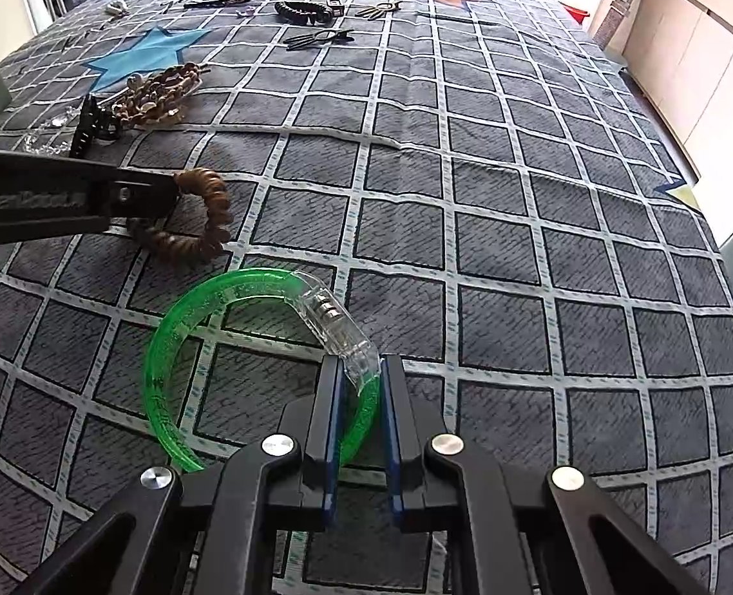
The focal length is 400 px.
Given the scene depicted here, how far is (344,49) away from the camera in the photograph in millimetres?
249

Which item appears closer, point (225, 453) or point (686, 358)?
point (225, 453)

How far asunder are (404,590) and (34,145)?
0.318m

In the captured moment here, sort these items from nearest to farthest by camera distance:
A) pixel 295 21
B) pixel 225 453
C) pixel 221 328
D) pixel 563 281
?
1. pixel 225 453
2. pixel 221 328
3. pixel 563 281
4. pixel 295 21

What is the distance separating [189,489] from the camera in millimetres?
65

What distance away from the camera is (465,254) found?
160 millimetres

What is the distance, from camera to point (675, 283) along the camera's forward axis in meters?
0.159

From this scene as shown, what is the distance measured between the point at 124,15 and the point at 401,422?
0.515 m

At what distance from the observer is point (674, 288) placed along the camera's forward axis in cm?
15.8

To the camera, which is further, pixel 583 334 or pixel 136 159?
pixel 136 159

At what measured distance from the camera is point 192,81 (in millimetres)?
200

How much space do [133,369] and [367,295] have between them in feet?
0.299

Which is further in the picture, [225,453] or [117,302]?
[117,302]

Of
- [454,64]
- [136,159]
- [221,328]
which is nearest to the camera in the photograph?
[221,328]

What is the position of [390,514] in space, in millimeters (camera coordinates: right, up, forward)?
(7, -66, 108)

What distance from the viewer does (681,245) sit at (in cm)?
17.4

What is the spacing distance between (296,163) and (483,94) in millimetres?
140

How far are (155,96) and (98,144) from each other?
45 millimetres

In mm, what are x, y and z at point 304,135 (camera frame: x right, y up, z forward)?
(-32, 83, 191)

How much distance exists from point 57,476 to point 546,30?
53.2cm

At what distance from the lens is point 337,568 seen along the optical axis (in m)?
0.098

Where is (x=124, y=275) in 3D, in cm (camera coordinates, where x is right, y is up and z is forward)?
(-10.0, 0.8, 14.2)

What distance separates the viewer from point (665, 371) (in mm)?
135
